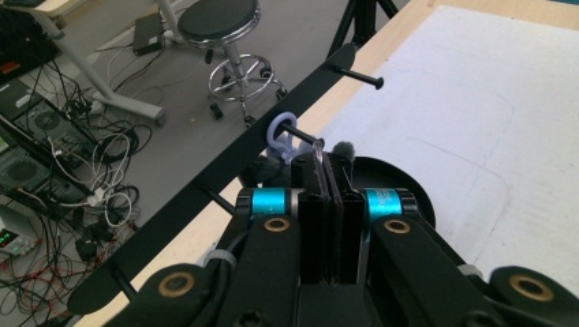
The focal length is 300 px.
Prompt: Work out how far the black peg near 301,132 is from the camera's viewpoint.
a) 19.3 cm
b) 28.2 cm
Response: a)

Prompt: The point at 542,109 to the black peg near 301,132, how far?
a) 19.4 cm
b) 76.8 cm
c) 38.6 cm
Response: c)

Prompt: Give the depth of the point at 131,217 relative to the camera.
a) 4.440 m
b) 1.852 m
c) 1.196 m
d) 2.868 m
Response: c)

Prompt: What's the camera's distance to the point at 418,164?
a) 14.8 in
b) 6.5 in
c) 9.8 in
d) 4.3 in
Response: a)

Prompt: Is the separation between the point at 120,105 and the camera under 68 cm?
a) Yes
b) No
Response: b)

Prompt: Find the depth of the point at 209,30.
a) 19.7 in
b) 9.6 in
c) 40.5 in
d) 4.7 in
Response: c)

